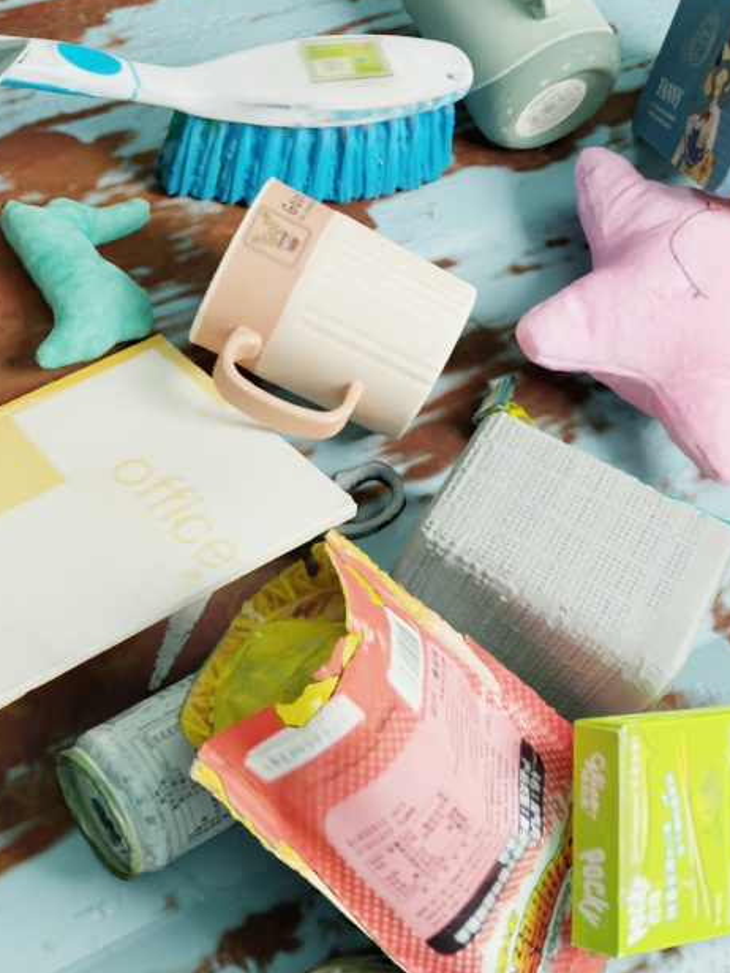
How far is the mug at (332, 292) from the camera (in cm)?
64.7
